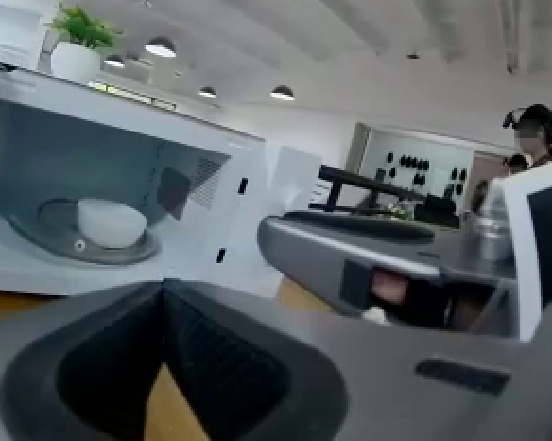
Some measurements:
Input: Estimate depth: the point at (36,123).
Output: 0.34 m
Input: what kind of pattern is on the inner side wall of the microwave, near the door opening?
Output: a patch of small dots
Input: Nearer to camera: the bowl at (108,222), or the point at (343,129)?
Output: the bowl at (108,222)
Input: Out of the point at (4,233) and the point at (307,2), which is closer in?
Output: the point at (4,233)
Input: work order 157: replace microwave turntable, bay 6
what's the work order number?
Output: 157
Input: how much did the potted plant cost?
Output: can't tell the price of the plant from a photo.
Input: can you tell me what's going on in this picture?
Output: a gripper's wrist camera looks out at an open microwave with a dish inside, with a bright room, hanging lamps and people in the background.
